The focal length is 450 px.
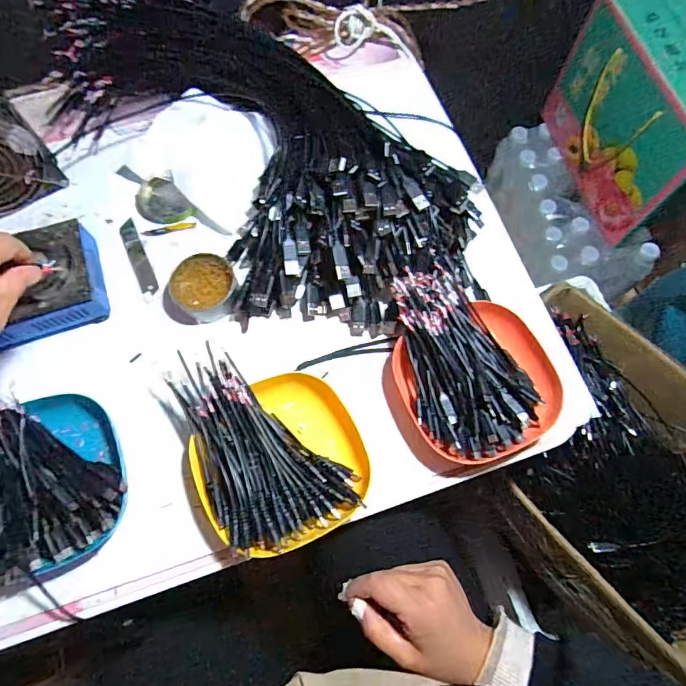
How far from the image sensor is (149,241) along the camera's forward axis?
497mm

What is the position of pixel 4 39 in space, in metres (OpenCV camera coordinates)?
(-0.365, -0.326, 0.510)

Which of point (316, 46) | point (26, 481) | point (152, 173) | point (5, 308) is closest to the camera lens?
point (5, 308)

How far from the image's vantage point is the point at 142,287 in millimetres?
476

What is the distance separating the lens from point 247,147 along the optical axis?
52.1 cm

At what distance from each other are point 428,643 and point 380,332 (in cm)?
26.8

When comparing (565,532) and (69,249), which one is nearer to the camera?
(69,249)

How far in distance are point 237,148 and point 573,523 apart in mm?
606

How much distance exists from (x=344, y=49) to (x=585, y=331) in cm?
49.5

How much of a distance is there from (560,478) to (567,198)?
1.788 feet

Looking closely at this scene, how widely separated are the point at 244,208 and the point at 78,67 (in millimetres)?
239

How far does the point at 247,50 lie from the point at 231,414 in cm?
41.2

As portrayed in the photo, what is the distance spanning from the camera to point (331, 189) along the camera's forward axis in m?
0.42

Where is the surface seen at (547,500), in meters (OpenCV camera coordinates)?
(0.257, 0.198, 0.552)

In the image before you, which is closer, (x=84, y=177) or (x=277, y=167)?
(x=277, y=167)

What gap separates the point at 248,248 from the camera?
0.47m

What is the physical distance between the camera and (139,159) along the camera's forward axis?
51.7 cm

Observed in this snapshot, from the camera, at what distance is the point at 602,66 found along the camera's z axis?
70.8 centimetres

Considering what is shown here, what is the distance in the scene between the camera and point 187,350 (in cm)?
45.3

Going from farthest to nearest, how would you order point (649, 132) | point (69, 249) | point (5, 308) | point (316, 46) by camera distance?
point (649, 132)
point (316, 46)
point (69, 249)
point (5, 308)

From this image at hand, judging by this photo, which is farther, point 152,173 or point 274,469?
point 152,173

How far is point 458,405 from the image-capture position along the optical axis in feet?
1.28

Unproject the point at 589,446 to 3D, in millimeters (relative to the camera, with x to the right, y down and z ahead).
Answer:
(306, 129, 548)
